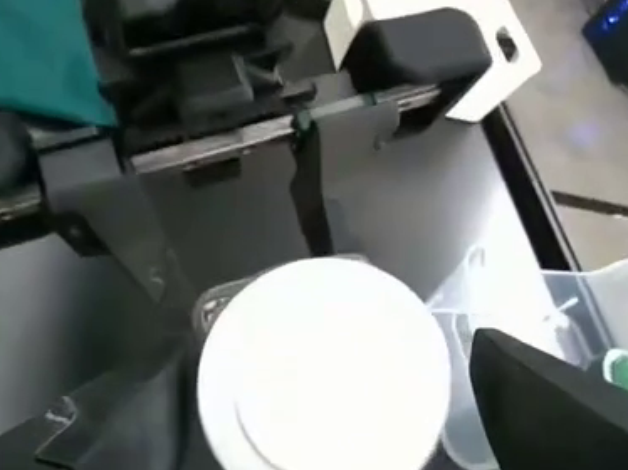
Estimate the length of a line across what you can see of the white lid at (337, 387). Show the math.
True size ≈ 4.2 cm
Opposite edges: (197, 387), (449, 387)
Size in pixels = 449 - 197 = 252 px
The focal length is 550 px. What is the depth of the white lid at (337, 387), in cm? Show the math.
Depth = focal length · true size / size in pixels = 550 · 4.2 / 252 = 9.2 cm
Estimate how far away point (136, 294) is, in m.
0.344
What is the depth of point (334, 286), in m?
0.096
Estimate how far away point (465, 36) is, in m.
0.178
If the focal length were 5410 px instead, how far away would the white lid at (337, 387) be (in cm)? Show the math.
Depth = focal length · true size / size in pixels = 5410 · 4.2 / 252 = 90.2 cm
